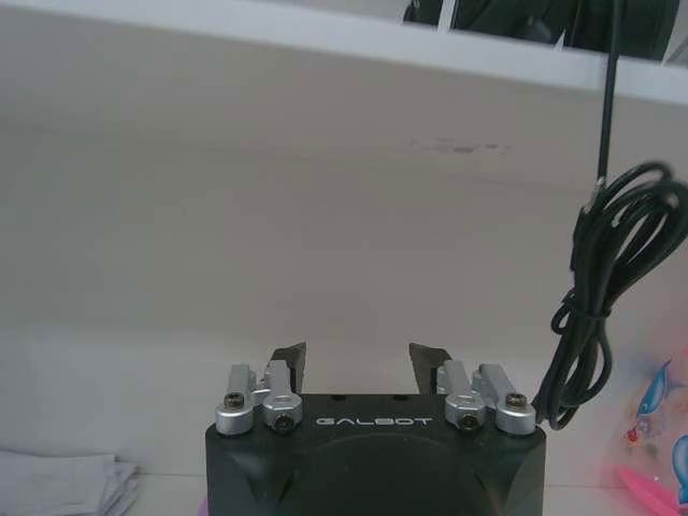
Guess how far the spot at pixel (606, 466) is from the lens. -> about 50.3 cm
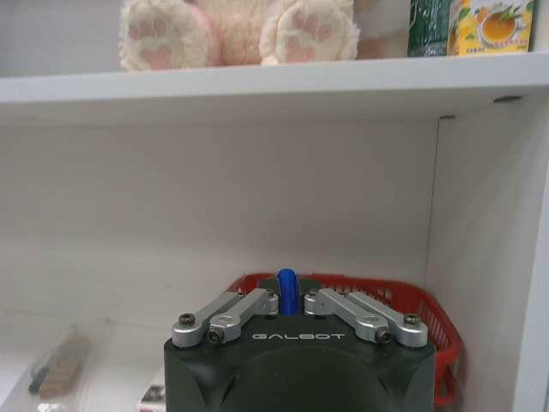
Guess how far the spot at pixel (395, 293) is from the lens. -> about 45.1 cm
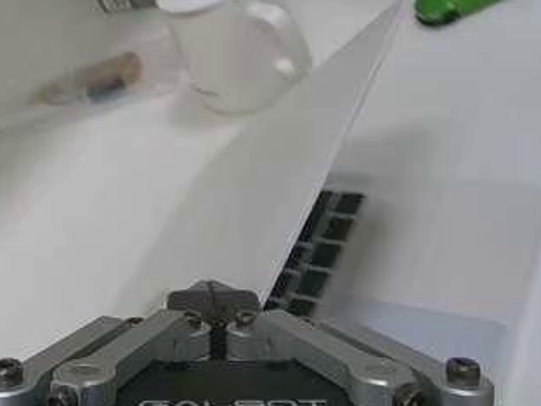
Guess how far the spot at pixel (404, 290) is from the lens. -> about 35.3 cm
